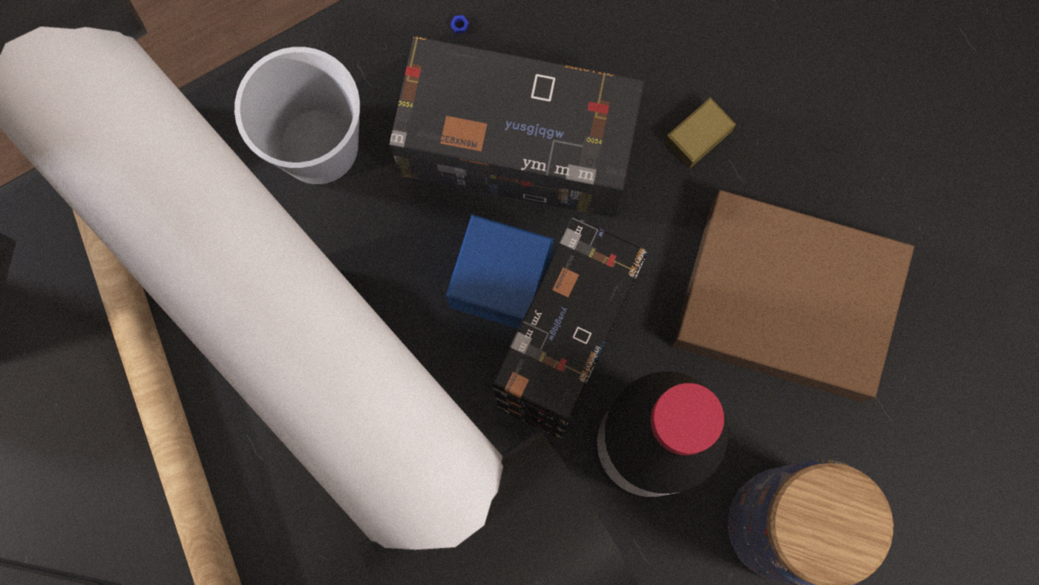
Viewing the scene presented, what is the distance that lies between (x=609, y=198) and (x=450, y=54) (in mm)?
121

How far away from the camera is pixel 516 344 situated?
2.247 ft

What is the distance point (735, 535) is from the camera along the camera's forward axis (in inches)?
31.43

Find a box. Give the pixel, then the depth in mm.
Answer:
[567, 327], 686 mm

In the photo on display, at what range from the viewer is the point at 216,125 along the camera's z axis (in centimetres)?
86.9

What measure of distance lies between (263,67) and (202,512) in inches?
10.02

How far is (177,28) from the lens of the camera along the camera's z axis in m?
1.675

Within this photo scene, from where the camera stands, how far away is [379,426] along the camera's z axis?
0.420 metres

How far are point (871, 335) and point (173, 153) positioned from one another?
50.3 cm

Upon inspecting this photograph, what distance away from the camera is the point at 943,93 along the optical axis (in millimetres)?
870

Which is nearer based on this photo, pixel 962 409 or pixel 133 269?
pixel 133 269

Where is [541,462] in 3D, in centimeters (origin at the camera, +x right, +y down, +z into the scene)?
(0.7, 5.2, 43.2)

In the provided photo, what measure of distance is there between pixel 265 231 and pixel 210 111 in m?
0.473

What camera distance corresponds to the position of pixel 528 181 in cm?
81.1

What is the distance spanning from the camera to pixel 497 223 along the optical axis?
0.808m

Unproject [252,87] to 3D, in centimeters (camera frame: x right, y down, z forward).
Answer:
(-15.0, -11.5, 79.8)

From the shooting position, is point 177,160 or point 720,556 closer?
point 177,160

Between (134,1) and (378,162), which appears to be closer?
(378,162)
